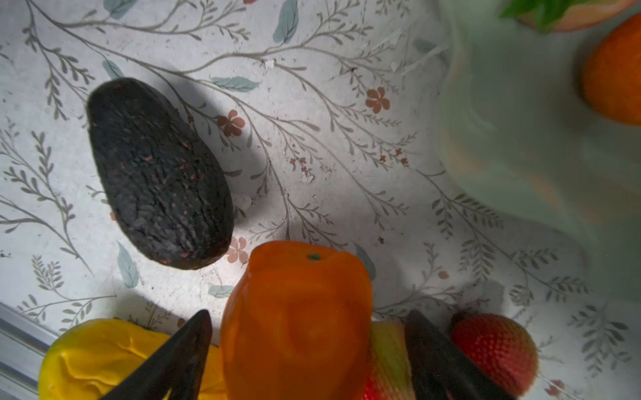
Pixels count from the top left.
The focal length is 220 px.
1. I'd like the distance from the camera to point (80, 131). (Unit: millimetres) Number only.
138
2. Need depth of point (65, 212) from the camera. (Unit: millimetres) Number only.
144
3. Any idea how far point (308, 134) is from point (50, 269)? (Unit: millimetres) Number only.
190
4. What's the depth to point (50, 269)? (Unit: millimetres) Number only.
149
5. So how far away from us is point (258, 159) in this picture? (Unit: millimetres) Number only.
138
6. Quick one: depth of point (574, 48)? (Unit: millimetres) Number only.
124
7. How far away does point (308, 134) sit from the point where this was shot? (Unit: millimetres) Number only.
135
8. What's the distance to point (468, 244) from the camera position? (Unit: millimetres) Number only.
141
